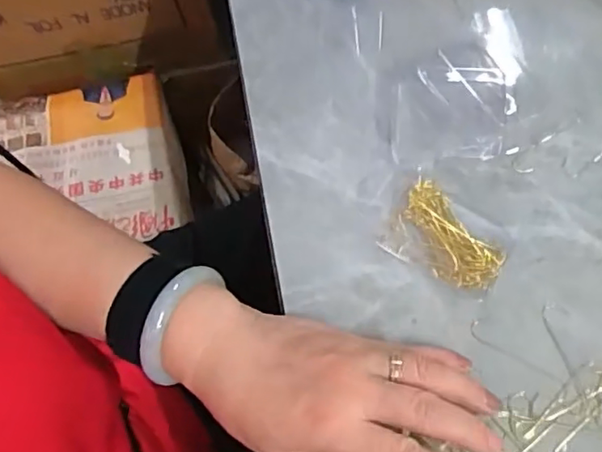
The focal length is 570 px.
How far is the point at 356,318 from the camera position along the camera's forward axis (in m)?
0.34

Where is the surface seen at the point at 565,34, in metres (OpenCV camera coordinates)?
(0.189, -0.136, 0.396)

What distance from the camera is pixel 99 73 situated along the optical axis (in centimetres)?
81.4

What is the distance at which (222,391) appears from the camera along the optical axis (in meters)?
0.29

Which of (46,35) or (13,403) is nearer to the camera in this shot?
(13,403)

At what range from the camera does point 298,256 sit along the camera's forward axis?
1.165ft

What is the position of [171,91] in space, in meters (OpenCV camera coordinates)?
(-0.186, -0.196, 0.855)

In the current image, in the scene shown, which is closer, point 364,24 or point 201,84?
point 364,24

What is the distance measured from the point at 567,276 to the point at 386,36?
20.7cm

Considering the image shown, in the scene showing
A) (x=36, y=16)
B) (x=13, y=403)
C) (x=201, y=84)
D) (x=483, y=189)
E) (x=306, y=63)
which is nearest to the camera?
(x=13, y=403)

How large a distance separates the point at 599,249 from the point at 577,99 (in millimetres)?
107

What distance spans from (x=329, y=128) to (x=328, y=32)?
0.08m

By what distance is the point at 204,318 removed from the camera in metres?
0.31

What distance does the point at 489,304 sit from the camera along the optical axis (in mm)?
333

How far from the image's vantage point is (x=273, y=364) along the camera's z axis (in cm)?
28.7

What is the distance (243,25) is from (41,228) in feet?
0.68

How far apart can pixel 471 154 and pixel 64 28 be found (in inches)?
22.69

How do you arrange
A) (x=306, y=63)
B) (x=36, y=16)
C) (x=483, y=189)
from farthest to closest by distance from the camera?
(x=36, y=16), (x=306, y=63), (x=483, y=189)

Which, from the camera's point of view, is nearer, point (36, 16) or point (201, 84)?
point (36, 16)

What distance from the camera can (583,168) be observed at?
14.10 inches

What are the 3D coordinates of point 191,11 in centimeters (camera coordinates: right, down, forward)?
(-13.8, -27.3, 74.9)

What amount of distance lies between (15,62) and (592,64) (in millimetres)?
694

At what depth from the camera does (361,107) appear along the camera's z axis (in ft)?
1.28
